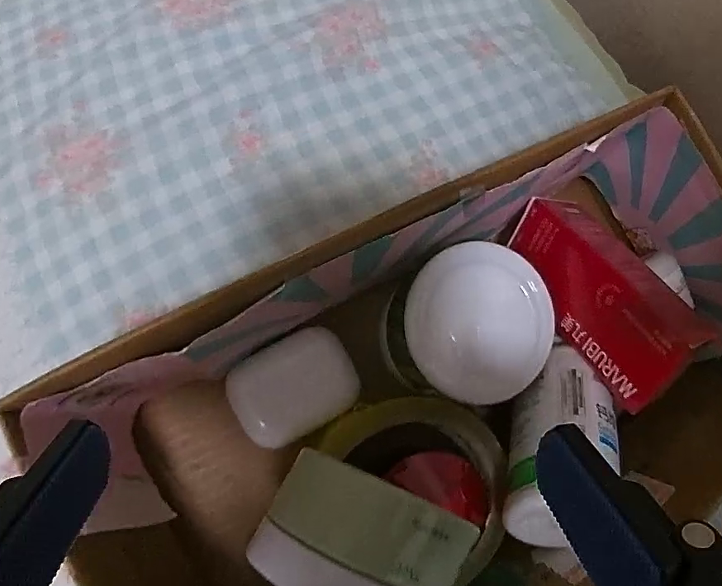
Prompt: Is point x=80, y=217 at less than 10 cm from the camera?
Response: no

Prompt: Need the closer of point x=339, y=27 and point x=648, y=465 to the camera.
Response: point x=648, y=465

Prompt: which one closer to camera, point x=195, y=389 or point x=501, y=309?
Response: point x=501, y=309

